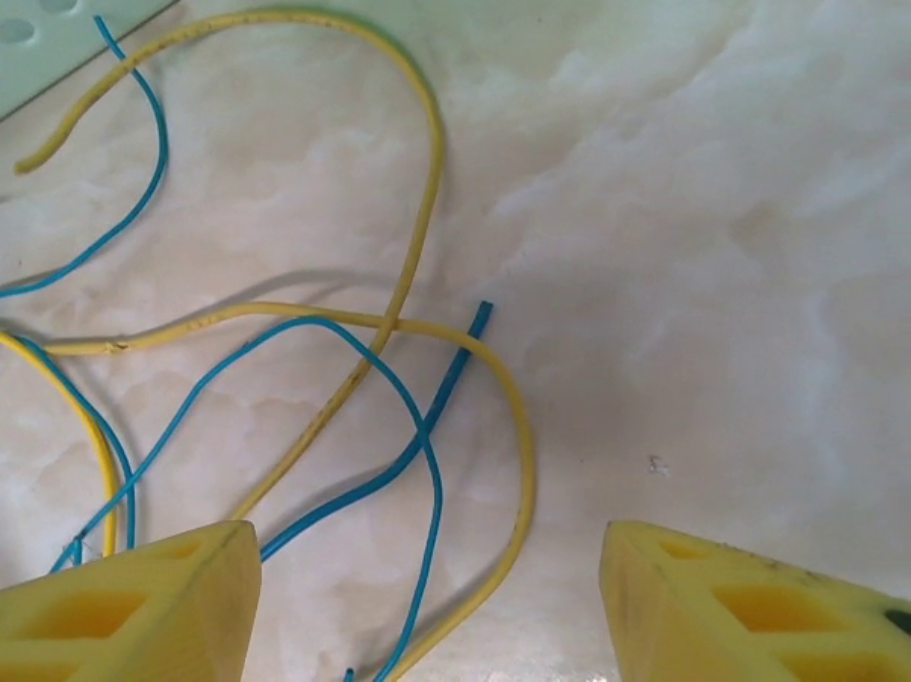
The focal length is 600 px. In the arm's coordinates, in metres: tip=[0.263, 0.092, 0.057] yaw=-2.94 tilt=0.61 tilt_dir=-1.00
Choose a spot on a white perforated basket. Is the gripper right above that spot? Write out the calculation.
White perforated basket: pixel (18, 24)
Going straight down, the gripper lands at: (480, 498)
Offset right in the picture ≈ -0.113 m
Offset up in the picture ≈ 0.119 m
Picture right, in the arm's axes = (cos(yaw), sin(yaw)) = (cos(-2.94), sin(-2.94)) = (-0.980, -0.200)
Picture up, in the arm's axes = (-sin(yaw), cos(yaw)) = (0.200, -0.980)
Move = offset right × picture right + offset up × picture up = -0.113 × (-0.980, -0.200) + 0.119 × (0.200, -0.980) = (0.135, -0.094) m
Target = tip + move = (0.263, 0.092) + (0.135, -0.094) = (0.398, -0.002) m
Length of the move = √(0.135² + (-0.094)²) = 0.165 m
Lined up (within 0.02 m)? 0.165 ≥ 0.02, so no
